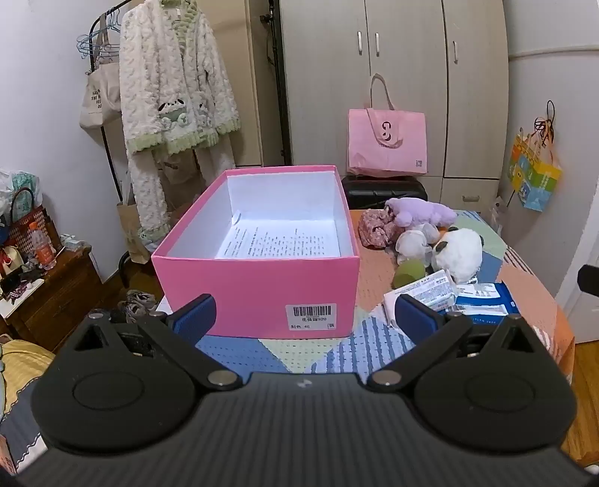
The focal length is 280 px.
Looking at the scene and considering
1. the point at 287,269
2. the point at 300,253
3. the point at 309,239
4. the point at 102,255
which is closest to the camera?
the point at 287,269

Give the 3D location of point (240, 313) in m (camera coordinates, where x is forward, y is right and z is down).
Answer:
(0.271, -0.062, 0.084)

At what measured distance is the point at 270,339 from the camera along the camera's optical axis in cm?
29.1

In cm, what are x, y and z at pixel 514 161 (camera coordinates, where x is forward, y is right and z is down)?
(85.7, 85.6, -28.1)

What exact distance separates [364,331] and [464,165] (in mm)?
1152

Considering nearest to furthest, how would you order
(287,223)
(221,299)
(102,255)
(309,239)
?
(221,299), (309,239), (287,223), (102,255)

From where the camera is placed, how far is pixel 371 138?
1.011 m

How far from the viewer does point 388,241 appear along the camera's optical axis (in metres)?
0.434

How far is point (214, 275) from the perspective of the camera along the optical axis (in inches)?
9.70

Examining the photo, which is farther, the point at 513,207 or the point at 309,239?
the point at 513,207

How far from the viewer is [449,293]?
0.265m

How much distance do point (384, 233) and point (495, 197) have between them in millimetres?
1140

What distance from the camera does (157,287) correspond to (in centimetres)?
132.7

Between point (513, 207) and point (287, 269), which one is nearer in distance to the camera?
point (287, 269)

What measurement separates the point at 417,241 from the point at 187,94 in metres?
0.925

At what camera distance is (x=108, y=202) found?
1.227 m

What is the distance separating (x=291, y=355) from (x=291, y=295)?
0.071m

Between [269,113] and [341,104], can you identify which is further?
[269,113]

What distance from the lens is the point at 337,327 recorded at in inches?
10.91

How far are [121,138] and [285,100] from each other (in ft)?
2.987

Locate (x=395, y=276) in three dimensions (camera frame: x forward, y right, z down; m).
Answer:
(0.341, 0.119, 0.058)

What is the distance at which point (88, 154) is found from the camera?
3.494 feet

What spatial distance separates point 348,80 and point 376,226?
2.712 feet
